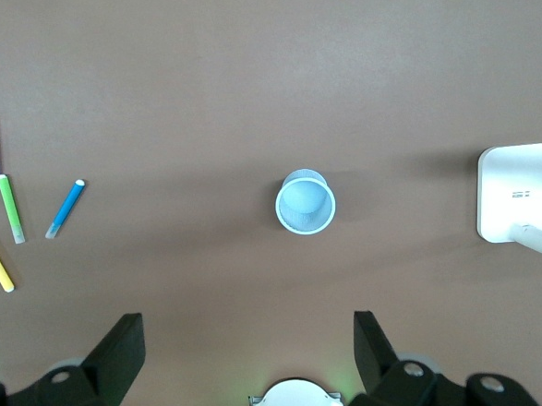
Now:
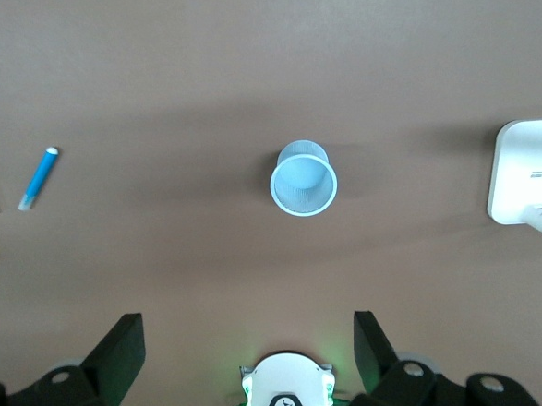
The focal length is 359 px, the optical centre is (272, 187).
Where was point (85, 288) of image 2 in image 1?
[101, 315]
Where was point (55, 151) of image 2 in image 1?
[83, 183]
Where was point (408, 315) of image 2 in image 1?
[412, 337]
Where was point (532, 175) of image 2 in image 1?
[513, 195]
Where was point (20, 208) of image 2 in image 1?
[47, 236]
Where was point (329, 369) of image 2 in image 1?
[337, 397]
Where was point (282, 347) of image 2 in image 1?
[290, 374]
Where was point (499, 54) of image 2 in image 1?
[471, 90]
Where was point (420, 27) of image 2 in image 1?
[401, 69]
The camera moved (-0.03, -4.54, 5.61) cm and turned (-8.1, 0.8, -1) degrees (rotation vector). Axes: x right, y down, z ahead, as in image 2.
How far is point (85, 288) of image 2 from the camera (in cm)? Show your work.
Same point in image 1: (101, 315)
Lens distortion: small
Without the rotation = (101, 315) rotated by (8.1, -0.8, 1) degrees = (100, 258)
Disparity in y = 258 - 288 = -30 px
Pixels from centre = 258 - 187 = 71 px
Depth = (focal length × move down - pixels from centre × move ahead) / disparity = (359 × (-4.54) - 71 × 5.61) / (-30) = (-1629.86 - 398.31) / (-30) = -2028.17 / (-30) = 67.6 cm
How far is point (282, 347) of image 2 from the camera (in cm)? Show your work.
Same point in image 1: (290, 374)
Lens distortion: small
Without the rotation = (290, 374) rotated by (8.1, -0.8, 1) degrees = (281, 314)
Disparity in y = 314 - 347 = -33 px
Pixels from centre = 314 - 187 = 127 px
Depth = (focal length × move down - pixels from centre × move ahead) / disparity = (359 × (-4.54) - 127 × 5.61) / (-33) = (-1629.86 - 712.47) / (-33) = -2342.33 / (-33) = 71.0 cm
